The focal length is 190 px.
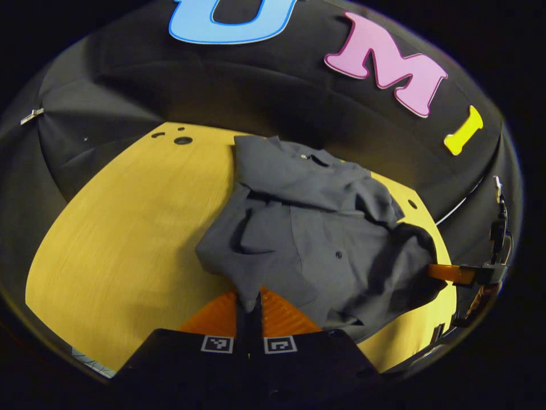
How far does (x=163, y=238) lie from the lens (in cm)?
22.9

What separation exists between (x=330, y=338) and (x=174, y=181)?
0.364 m

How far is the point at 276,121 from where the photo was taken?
1.587 ft

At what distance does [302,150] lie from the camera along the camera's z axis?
0.533 m

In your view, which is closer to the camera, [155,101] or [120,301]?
[120,301]

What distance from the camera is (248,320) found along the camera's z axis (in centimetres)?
8.7

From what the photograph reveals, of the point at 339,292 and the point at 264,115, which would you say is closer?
the point at 339,292

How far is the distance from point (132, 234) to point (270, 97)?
46.8 centimetres

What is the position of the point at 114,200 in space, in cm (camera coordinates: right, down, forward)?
(-28.8, -1.2, 24.2)

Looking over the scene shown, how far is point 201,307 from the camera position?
17.7 cm

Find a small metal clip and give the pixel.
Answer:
[31, 116]

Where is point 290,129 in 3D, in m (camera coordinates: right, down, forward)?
(0.059, -0.257, 0.506)

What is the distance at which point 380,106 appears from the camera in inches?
14.38

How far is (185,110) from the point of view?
0.450 meters

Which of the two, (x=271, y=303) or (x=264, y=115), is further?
(x=264, y=115)

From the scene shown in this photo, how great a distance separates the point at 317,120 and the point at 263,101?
160 mm

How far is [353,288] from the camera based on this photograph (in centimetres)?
24.1

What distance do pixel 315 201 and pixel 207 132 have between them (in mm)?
414
